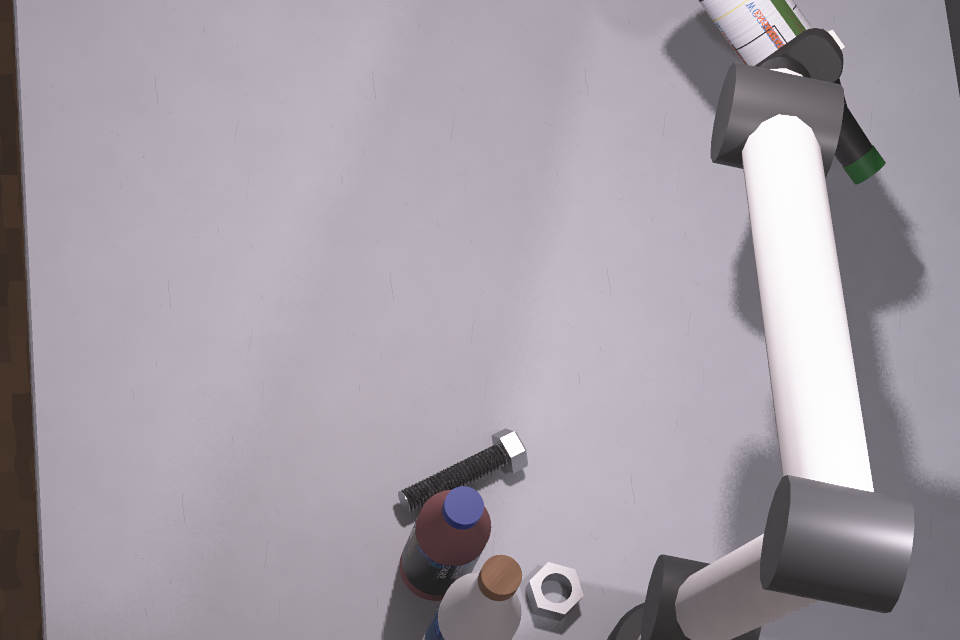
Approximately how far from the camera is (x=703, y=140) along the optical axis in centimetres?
277.6

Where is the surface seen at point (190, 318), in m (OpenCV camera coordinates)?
(-0.233, -0.001, 2.646)

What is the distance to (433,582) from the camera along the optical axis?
8.361ft

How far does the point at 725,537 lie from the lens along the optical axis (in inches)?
104.30

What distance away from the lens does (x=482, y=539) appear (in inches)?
98.09

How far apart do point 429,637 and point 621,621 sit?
164 mm

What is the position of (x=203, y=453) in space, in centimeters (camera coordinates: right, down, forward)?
(-22.0, 10.6, 260.7)

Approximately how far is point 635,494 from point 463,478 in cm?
14.5

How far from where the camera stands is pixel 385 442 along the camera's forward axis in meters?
2.634

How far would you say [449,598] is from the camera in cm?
244.0

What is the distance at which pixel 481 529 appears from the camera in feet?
8.152

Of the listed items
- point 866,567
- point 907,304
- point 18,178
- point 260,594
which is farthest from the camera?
point 18,178

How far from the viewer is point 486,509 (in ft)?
8.229

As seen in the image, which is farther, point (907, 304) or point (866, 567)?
point (907, 304)

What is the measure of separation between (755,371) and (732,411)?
0.136 ft

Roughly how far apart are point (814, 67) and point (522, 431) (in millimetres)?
406

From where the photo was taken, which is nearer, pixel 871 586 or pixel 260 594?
pixel 871 586
